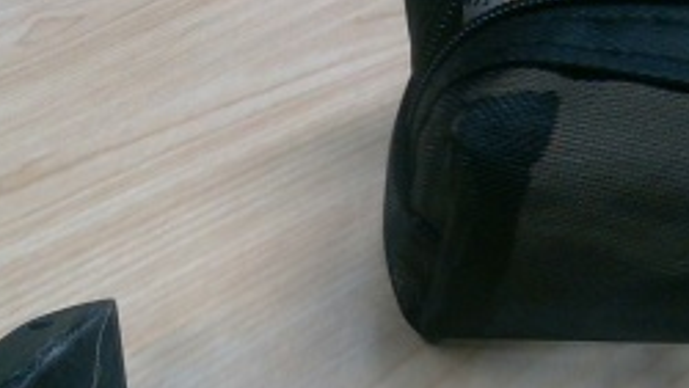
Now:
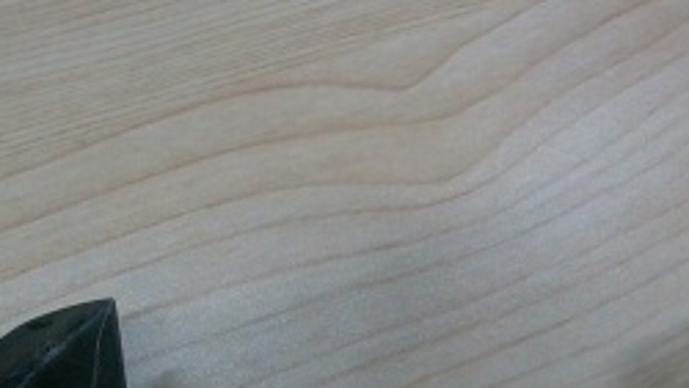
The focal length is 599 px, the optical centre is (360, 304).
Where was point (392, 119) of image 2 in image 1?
out of view
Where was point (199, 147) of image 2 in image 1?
out of view
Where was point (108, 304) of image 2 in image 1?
on the gripper
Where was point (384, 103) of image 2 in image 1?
out of view
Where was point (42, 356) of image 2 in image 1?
on the gripper
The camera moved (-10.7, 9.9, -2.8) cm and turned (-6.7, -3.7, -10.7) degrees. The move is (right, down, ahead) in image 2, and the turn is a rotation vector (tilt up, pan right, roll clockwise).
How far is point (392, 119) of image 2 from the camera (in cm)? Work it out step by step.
Same point in image 1: out of view, so can't triangulate
Estimated depth ≈ 12.3 cm
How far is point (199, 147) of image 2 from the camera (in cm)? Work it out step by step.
Same point in image 1: out of view, so can't triangulate
Estimated depth ≈ 12.0 cm
